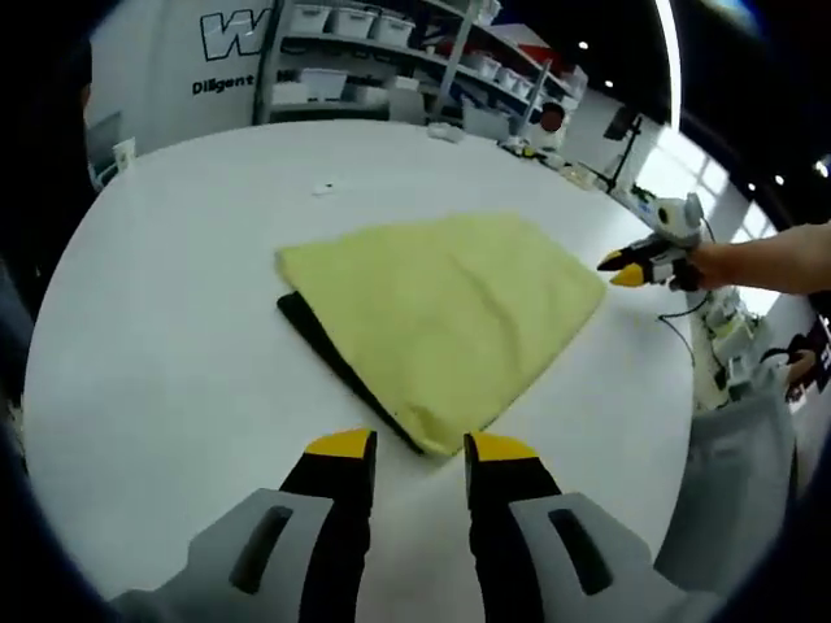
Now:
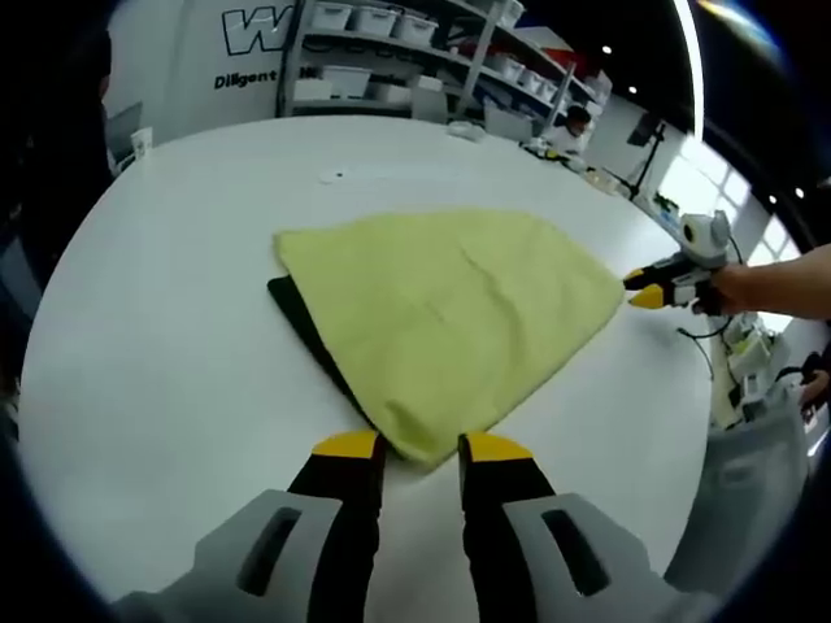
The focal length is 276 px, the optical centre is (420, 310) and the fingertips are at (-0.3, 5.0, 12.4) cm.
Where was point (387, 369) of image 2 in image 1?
[404, 377]
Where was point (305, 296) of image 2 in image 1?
[316, 312]
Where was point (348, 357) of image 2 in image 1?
[365, 368]
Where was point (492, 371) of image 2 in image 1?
[492, 370]
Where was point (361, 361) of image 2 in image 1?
[377, 370]
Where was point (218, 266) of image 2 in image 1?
[223, 284]
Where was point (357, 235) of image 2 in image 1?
[356, 248]
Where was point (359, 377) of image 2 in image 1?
[377, 385]
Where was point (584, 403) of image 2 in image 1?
[575, 393]
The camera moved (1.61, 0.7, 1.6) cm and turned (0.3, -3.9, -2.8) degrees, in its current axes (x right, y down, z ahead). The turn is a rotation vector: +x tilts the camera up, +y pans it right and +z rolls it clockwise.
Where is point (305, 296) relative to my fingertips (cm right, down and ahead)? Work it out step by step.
In image 1: (316, 312)
Lens distortion: small
With the camera's turn undone = (316, 312) rotated by (-0.3, 3.9, 2.8) degrees = (337, 309)
Shift in x = 337 − 305 = 32 px
Pixels from centre = 337 − 420 = -83 px
Depth = (focal length × move right − pixels from centre × move ahead) / shift = (276 × 1.61 − (-83) × 1.6) / 32 = (444.36 − (-132.8)) / 32 = 577.16 / 32 = 18.0 cm
Right of the camera ≈ -8.0 cm
Down from the camera ≈ -1.0 cm
Offset = (right, down, depth) − fingertips = (-8.0, -1.0, 18.0) − (-0.3, 5.0, 12.4) = (-7.7, -6.0, 5.6) cm
If I closed now, would that point be between the fingertips? no
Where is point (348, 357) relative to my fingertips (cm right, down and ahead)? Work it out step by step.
In image 1: (365, 368)
Lens distortion: small
With the camera's turn undone = (365, 368) rotated by (-0.3, 3.9, 2.8) degrees = (381, 367)
Shift in x = 381 − 348 = 33 px
Pixels from centre = 381 − 420 = -39 px
Depth = (focal length × move right − pixels from centre × move ahead) / shift = (276 × 1.61 − (-39) × 1.6) / 33 = (444.36 − (-62.4)) / 33 = 506.76 / 33 = 15.4 cm
Right of the camera = (x − centre x) × depth / focal length = (348 − 420) × 15.4 / 276 = -4.0 cm
Down from the camera = (y − centre y) × depth / focal length = (357 − 310) × 15.4 / 276 = 2.6 cm
Offset = (right, down, depth) − fingertips = (-4.0, 2.6, 15.4) − (-0.3, 5.0, 12.4) = (-3.7, -2.4, 3.0) cm
If I closed now, would that point be between the fingertips? no
